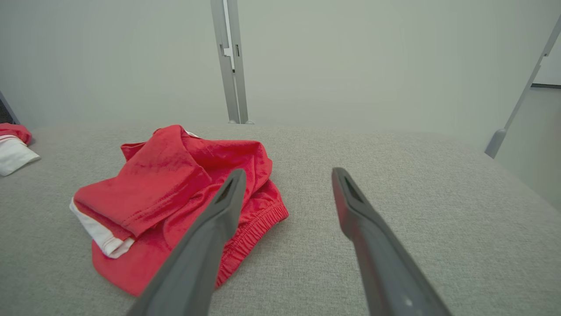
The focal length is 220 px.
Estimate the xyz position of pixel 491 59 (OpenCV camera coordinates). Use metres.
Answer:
(0.660, -0.301, 0.648)

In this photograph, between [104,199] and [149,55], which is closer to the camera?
[104,199]

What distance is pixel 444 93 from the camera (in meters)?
0.72

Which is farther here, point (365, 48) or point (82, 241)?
point (365, 48)

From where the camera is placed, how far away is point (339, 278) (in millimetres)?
191

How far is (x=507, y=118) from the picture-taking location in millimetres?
731

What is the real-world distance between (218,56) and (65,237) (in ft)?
2.15

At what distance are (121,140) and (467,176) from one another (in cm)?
59.0

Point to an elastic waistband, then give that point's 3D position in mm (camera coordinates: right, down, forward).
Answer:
(254, 228), at (-23, 65, 199)

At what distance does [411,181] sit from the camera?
0.976ft

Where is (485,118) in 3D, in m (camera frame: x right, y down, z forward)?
(0.721, -0.135, 0.740)

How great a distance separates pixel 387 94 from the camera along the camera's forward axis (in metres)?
0.74

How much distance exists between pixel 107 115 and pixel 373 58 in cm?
103.4

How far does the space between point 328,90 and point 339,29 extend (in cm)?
18.5

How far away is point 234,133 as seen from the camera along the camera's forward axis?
434 mm

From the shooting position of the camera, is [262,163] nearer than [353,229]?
No

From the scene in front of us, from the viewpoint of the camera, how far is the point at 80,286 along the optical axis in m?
0.19

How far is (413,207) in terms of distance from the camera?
0.26 meters
